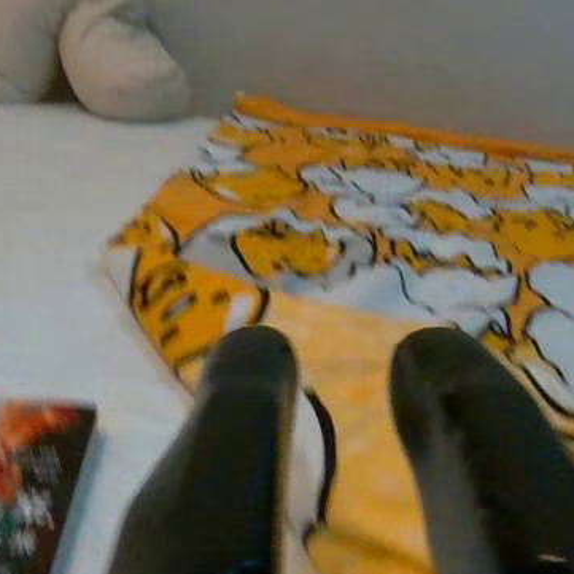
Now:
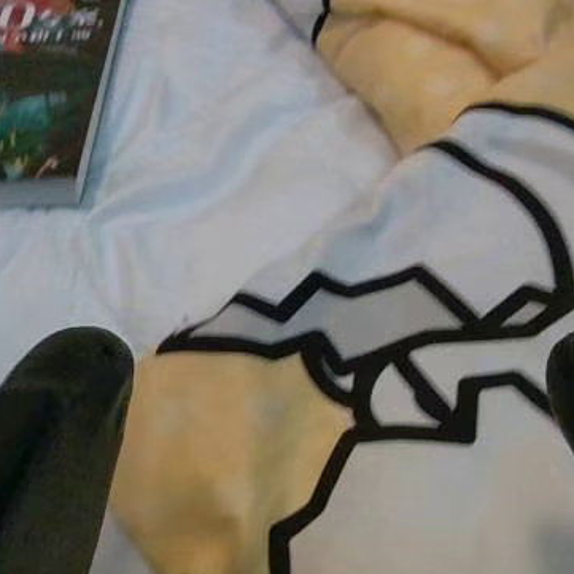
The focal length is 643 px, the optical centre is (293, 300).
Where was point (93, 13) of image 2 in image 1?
[42, 501]
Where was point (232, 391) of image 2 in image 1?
out of view
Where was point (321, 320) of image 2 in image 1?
out of view
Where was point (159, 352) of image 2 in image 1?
out of view
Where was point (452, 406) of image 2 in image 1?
out of view
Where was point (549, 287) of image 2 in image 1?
out of view
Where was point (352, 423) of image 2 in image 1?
out of view
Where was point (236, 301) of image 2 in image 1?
out of view
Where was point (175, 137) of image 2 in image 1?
out of view
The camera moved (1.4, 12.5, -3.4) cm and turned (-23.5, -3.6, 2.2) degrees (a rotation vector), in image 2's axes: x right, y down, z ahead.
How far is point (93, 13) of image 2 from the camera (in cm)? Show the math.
Match in image 1: (42, 501)
Lens distortion: small
Without the rotation = (42, 501) rotated by (23.5, 3.6, -2.2) degrees = (100, 238)
Disparity in y = 238 − 13 = 225 px
Pixels from centre = 238 − 300 = -62 px
Depth = (focal length × move down − pixels from centre × move ahead) / disparity = (643 × 12.5 − (-62) × (-3.4)) / 225 = (8037.5 − 210.8) / 225 = 7826.7 / 225 = 34.8 cm
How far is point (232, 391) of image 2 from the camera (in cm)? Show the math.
Match in image 1: out of view, so can't triangulate
Estimated depth ≈ 18.9 cm
